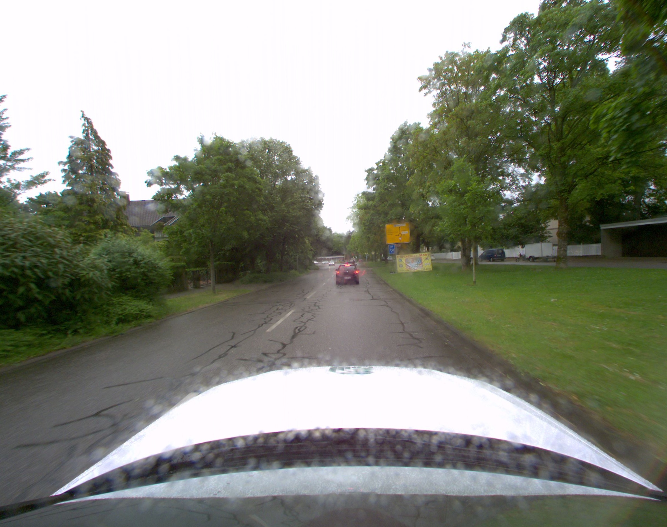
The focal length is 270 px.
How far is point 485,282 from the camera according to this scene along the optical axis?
1261cm

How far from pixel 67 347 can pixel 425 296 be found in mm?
10078

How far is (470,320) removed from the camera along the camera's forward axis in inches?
232

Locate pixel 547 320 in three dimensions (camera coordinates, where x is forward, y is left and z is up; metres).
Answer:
(5.40, -4.47, -1.17)

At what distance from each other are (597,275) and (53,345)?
62.0 feet

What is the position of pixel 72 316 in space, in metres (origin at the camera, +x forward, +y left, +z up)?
(6.96, 6.33, -1.27)

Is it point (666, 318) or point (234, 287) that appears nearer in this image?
point (666, 318)

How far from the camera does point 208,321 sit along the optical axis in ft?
27.4

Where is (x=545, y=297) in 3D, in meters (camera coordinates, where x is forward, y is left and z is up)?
(8.05, -6.57, -1.03)

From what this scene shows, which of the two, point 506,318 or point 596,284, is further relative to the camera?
point 596,284

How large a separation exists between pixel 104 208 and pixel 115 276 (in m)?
13.8

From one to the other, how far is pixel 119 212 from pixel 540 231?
160 ft

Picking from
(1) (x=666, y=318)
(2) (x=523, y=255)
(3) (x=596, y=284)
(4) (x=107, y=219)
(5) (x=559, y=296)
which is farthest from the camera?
(2) (x=523, y=255)

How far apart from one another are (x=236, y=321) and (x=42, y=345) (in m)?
3.88

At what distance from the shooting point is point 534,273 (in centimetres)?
1508

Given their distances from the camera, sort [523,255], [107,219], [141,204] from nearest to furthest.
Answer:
[107,219]
[523,255]
[141,204]

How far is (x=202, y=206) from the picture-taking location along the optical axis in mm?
14072

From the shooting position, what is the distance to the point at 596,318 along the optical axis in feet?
17.2

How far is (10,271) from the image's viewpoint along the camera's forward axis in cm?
548

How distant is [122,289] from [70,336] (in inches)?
91.4

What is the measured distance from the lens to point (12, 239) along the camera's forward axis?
584 centimetres

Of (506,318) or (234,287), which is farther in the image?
(234,287)

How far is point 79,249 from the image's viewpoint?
7743 millimetres
